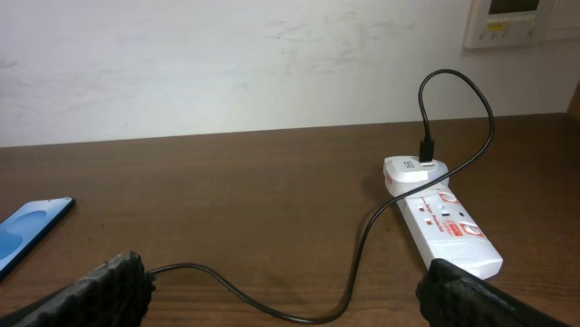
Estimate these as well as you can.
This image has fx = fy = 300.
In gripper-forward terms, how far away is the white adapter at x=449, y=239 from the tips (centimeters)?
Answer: 16.2
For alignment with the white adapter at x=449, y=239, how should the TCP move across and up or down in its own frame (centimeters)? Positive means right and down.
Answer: 16.0, 11.8
